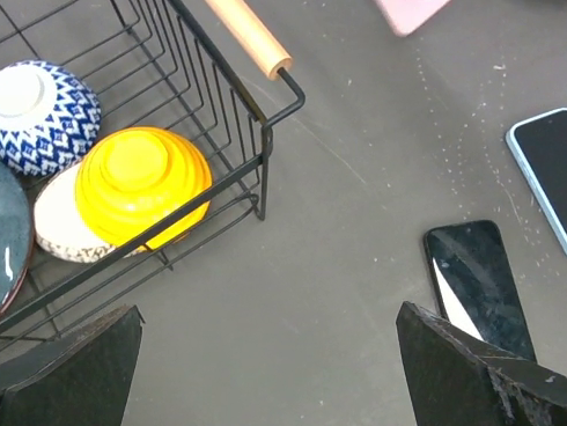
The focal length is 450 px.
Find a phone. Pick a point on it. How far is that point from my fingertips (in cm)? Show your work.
Where the fingertips would meet: pixel (266, 316), depth ≈ 14.9 cm
Phone: pixel (478, 298), depth ≈ 41.3 cm
Forward = object depth − fingertip depth = 41.3 − 14.9 = 26.4 cm
Right of the fingertips ≈ 19.6 cm
Down from the fingertips ≈ 1.8 cm
Total distance = √(forward² + right² + down²) = √(26.4² + 19.6² + 1.8²) = 32.9 cm
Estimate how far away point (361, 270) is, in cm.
43.1
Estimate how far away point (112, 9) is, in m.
0.52
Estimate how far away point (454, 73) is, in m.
0.48
